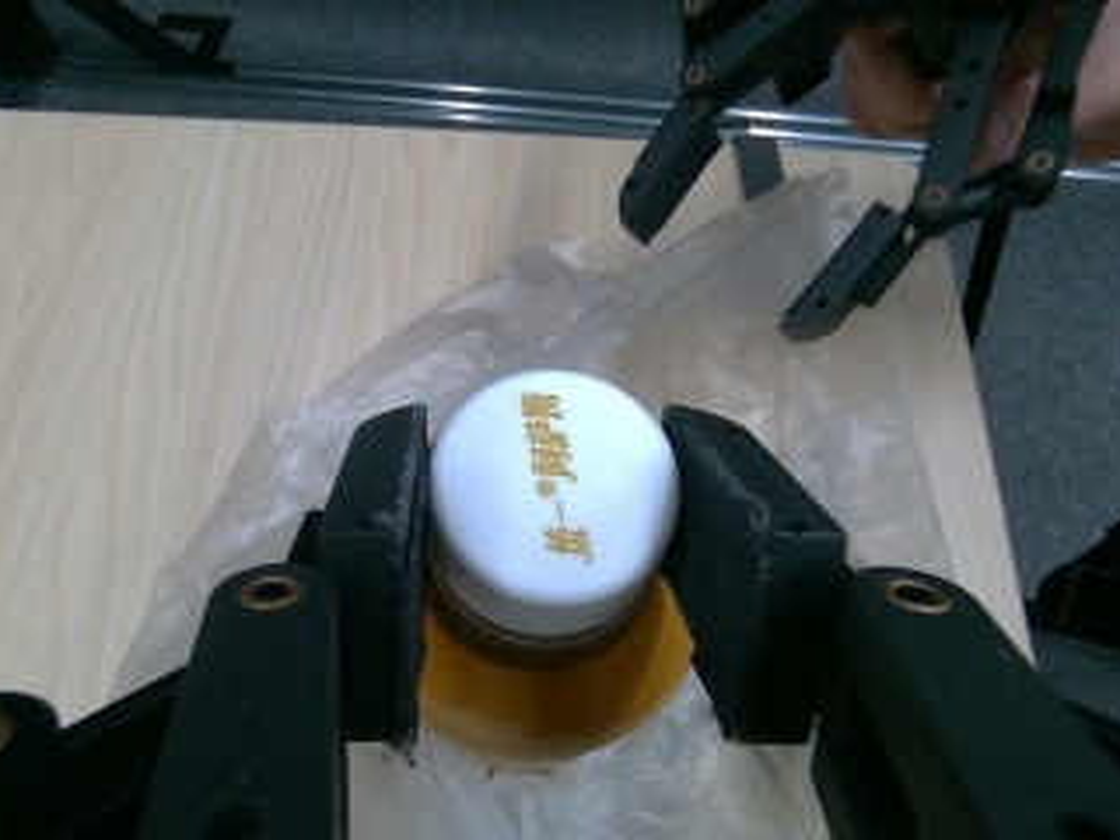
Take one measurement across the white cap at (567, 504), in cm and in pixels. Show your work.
Actual size ≈ 2.9 cm
Endpoints: (435, 504), (677, 504)
Size in pixels = 677 - 435 = 242 px
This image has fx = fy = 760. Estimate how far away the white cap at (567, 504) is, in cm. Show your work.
Distance from the camera = focal length * actual size / size in pixels = 760 * 2.9 / 242 = 9.1 cm
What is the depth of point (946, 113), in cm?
19.1
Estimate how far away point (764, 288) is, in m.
0.317
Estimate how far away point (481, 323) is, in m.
0.292
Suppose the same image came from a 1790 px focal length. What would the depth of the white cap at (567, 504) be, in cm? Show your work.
Distance from the camera = focal length * actual size / size in pixels = 1790 * 2.9 / 242 = 21.5 cm
